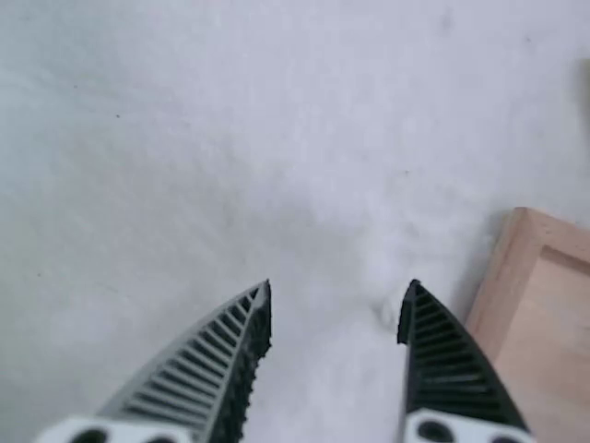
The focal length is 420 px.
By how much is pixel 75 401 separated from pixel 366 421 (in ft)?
0.340

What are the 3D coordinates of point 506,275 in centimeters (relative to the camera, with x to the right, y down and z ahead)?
(7.0, 1.9, 13.3)

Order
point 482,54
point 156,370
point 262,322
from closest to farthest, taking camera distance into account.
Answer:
1. point 156,370
2. point 262,322
3. point 482,54

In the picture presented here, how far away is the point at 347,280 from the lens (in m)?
0.143

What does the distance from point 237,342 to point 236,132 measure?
7.2 cm

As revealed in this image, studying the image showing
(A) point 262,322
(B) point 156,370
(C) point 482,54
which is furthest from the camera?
(C) point 482,54

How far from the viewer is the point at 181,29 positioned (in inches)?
5.60

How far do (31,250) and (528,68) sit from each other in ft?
0.588

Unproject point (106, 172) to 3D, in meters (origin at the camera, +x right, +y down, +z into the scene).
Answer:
(-0.062, -0.015, 0.145)

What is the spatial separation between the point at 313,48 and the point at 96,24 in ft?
0.245

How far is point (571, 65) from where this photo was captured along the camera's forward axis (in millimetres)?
137

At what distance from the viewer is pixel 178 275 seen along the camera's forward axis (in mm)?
145

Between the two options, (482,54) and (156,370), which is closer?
(156,370)

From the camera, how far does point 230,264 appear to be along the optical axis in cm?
14.4

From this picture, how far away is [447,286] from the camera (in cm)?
14.3

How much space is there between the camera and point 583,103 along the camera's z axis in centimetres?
13.8

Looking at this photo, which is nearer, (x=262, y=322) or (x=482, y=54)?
(x=262, y=322)

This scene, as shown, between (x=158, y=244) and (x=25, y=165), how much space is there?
54 mm

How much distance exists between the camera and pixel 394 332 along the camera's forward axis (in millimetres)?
144

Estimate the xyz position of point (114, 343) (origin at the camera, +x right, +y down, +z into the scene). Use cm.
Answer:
(-6.0, 4.5, 14.8)

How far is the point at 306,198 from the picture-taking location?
14.2 cm

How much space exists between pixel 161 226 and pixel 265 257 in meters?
0.038

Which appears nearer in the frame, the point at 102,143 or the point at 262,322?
the point at 262,322
